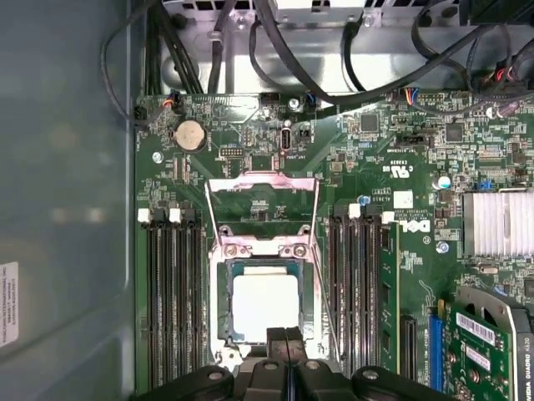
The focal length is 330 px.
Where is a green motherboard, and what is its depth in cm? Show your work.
Pixel: (330, 204)
Edges: (136, 245), (477, 245)
Apparent size = 477 - 136 = 341 px
True size: about 22.8 cm
Depth = focal length * true size / apparent size = 330 * 22.8 / 341 = 22.1 cm
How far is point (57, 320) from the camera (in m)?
0.151
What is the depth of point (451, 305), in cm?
20.2
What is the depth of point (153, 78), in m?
0.245
